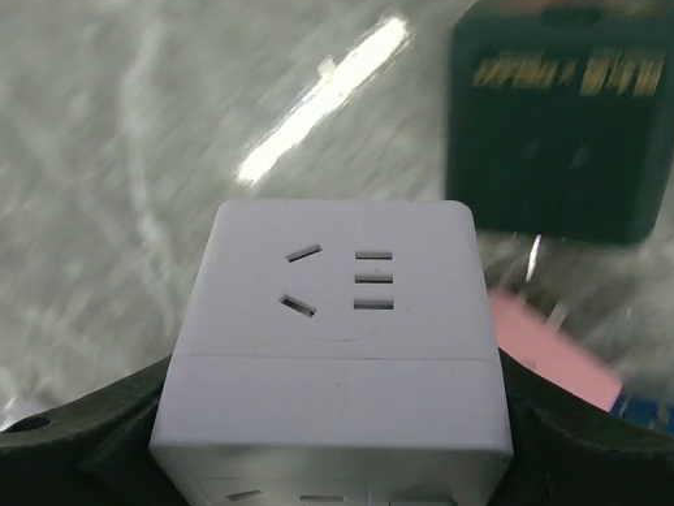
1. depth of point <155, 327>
about 12.6 in
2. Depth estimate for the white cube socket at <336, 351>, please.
about 3.6 in
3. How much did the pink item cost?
I can't tell its price from a photo.
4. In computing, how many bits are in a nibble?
Four bits
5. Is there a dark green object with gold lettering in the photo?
Yes, there is a dark green object with gold lettering.
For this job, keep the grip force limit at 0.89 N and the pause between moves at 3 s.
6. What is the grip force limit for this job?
0.89 N
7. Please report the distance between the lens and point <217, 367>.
about 3.6 in
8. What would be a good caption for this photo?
A white cube socket between black gripper fingers above a shiny grey surface.
